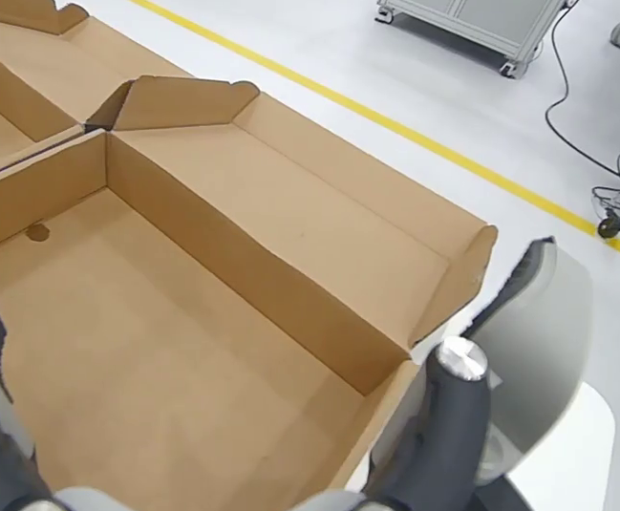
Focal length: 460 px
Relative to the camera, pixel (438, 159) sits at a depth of 1891 millimetres.
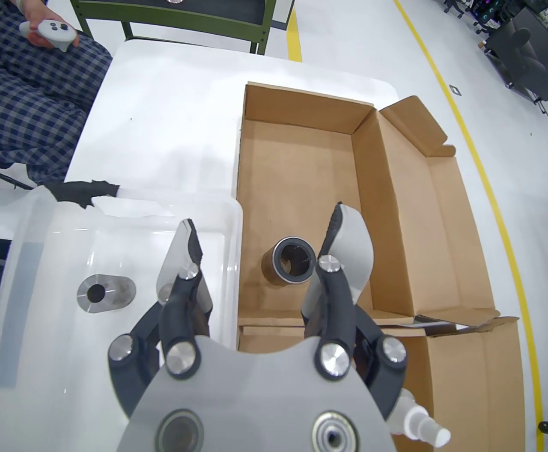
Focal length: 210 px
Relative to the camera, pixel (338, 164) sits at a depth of 356 millimetres.
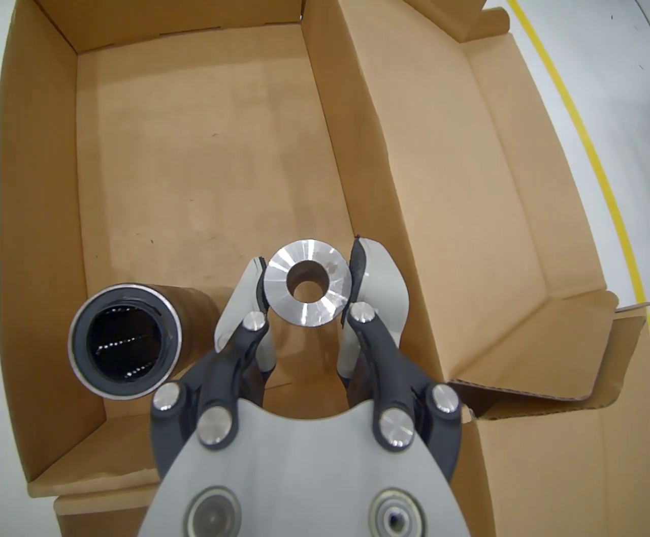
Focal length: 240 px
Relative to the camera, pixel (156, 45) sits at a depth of 199 millimetres.
